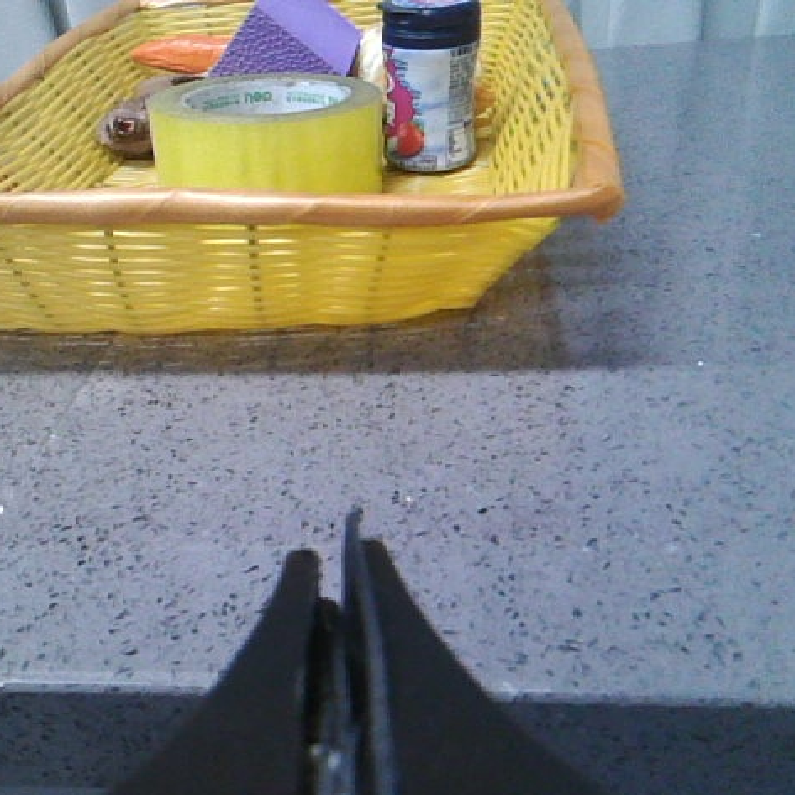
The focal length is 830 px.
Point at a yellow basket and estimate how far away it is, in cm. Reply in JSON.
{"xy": [212, 252], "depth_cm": 26.9}
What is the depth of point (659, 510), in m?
0.22
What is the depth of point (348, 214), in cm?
24.9
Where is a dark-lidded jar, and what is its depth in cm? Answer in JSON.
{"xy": [429, 81], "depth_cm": 40.5}
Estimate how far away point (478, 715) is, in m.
0.07
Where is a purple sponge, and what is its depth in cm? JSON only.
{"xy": [286, 34], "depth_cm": 43.7}
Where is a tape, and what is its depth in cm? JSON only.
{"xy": [269, 133], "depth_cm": 35.2}
